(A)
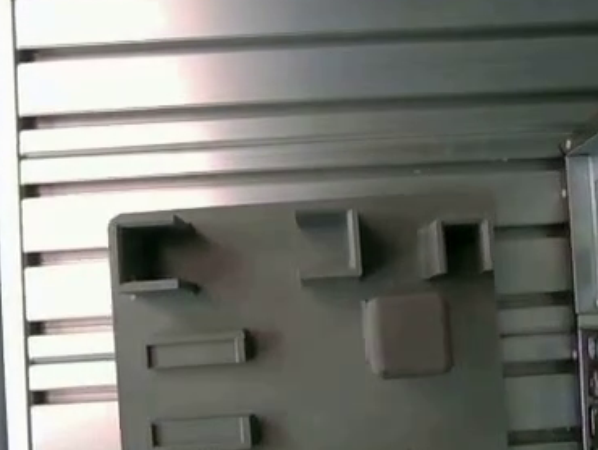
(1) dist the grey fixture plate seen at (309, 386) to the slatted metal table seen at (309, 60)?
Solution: 18.9 cm
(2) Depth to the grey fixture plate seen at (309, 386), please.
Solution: 35.5 cm
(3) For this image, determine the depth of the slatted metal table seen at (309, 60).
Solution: 38.8 cm
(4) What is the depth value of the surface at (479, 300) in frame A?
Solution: 36.0 cm
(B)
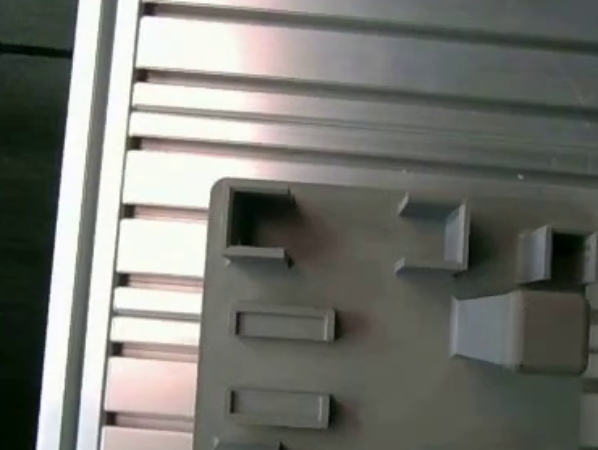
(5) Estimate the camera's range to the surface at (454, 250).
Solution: 33.4 cm
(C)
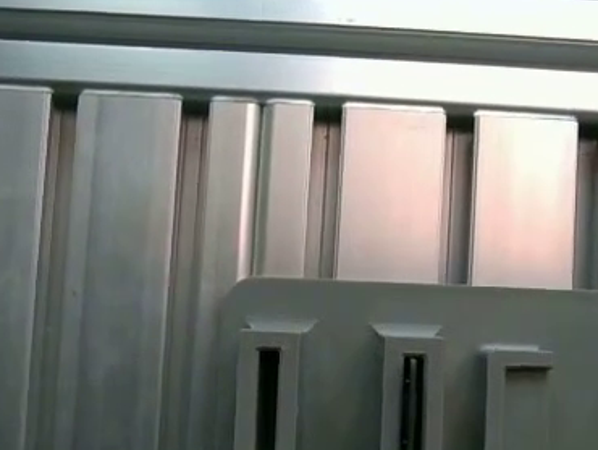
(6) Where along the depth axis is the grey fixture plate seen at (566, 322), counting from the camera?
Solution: 17.6 cm
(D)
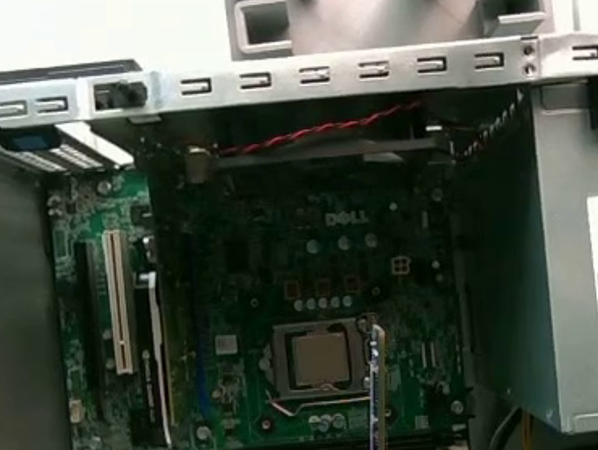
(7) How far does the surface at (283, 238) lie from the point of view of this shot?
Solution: 39.6 cm
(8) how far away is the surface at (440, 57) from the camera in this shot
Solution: 24.5 cm
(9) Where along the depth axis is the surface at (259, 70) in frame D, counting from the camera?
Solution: 24.5 cm
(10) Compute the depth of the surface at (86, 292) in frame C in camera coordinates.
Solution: 19.1 cm
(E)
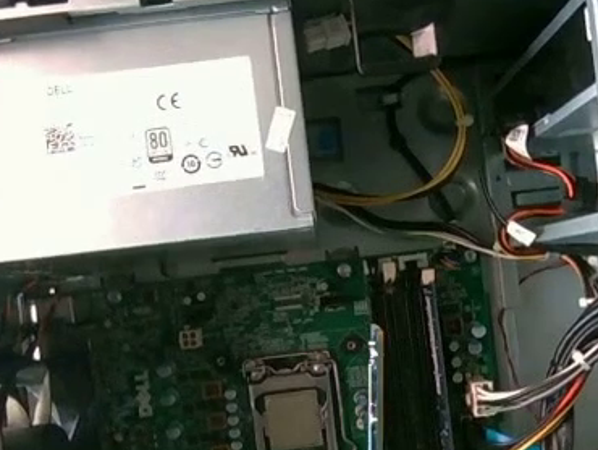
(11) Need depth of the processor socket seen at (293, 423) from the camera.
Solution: 35.3 cm
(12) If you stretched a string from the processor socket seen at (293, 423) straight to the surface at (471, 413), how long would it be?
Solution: 10.0 cm
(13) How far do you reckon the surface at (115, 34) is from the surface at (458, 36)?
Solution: 17.0 cm
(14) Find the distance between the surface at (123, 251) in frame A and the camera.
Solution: 33.9 cm
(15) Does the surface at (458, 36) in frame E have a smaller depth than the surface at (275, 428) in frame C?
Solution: nope
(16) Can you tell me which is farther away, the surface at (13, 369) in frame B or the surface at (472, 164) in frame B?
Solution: the surface at (13, 369) in frame B
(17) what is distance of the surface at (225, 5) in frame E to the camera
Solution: 23.4 cm
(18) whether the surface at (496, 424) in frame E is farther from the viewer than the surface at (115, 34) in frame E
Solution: yep
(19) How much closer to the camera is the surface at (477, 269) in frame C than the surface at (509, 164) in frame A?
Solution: 19.1 cm
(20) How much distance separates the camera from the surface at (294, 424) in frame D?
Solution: 38.3 cm
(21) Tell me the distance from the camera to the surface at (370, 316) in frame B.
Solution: 35.7 cm
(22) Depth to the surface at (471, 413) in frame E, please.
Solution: 34.5 cm
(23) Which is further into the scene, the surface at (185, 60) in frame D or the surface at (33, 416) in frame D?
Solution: the surface at (185, 60) in frame D
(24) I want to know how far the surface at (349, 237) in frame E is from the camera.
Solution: 37.5 cm
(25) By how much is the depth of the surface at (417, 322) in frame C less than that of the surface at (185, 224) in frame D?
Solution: 21.9 cm
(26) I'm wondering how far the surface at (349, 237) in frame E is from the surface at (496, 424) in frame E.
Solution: 13.5 cm
